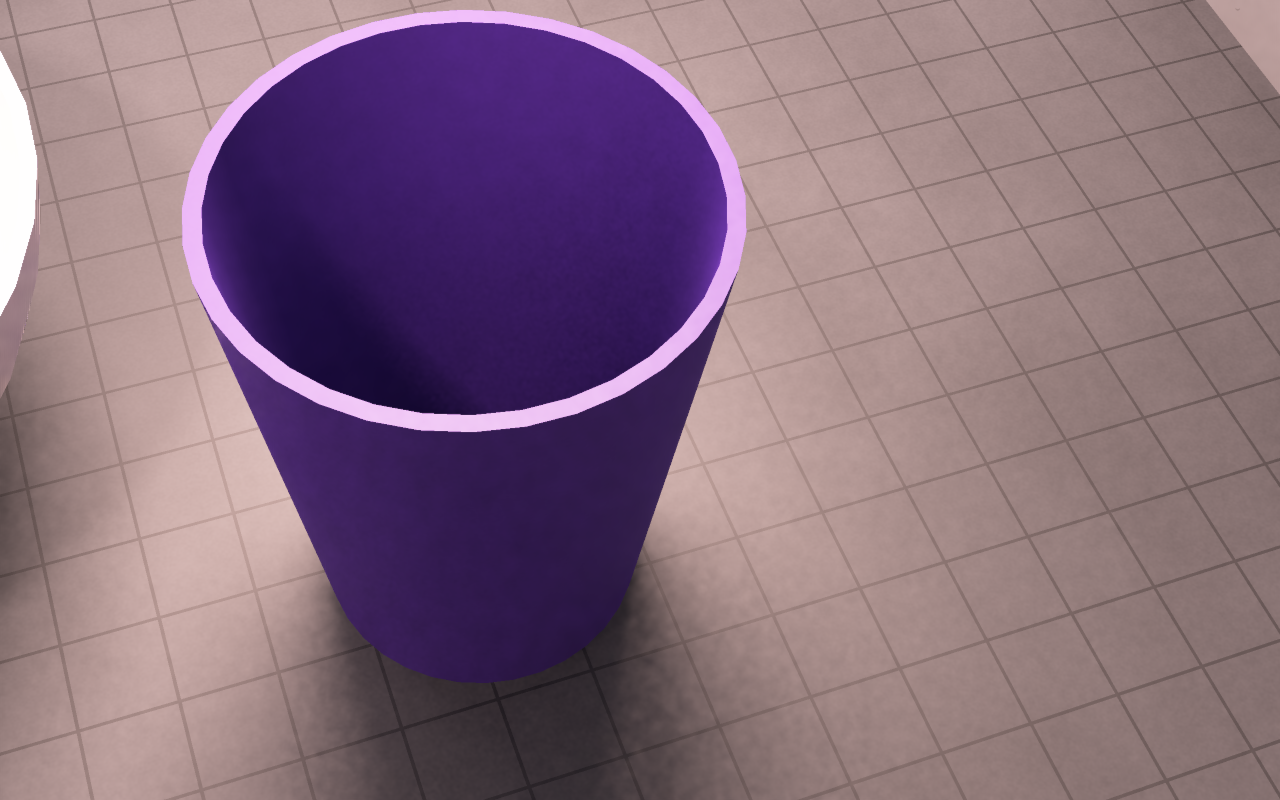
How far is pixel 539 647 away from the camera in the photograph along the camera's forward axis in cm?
34.6

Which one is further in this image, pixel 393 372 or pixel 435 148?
pixel 393 372

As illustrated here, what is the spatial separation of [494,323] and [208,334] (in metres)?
0.075

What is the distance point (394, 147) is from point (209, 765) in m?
0.120

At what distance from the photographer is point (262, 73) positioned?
1.479 ft

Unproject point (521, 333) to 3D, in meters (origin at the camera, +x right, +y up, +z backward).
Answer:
(-0.024, 0.013, -0.368)

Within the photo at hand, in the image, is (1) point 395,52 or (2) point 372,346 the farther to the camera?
(2) point 372,346

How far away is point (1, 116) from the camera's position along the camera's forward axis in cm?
35.5

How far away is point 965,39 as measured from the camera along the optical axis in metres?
0.469

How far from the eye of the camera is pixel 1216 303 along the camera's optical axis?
421 mm

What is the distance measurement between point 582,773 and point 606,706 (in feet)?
0.048

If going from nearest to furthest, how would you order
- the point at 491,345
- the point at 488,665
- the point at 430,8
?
the point at 488,665 < the point at 491,345 < the point at 430,8

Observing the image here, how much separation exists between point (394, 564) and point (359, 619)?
0.143 ft

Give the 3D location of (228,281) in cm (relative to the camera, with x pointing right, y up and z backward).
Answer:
(-6.7, 1.9, -29.9)

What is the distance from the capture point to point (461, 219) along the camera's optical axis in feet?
1.137

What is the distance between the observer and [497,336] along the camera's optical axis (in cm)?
36.9

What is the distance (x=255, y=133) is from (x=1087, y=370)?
19.7 centimetres

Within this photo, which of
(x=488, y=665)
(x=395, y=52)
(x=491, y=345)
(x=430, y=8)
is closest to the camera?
(x=395, y=52)

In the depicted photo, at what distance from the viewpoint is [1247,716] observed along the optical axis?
1.180 feet

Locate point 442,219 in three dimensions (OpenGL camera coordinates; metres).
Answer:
(-0.037, 0.034, -0.346)

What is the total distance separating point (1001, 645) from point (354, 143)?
0.160m

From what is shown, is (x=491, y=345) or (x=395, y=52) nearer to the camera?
(x=395, y=52)

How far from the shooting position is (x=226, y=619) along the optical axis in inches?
14.25
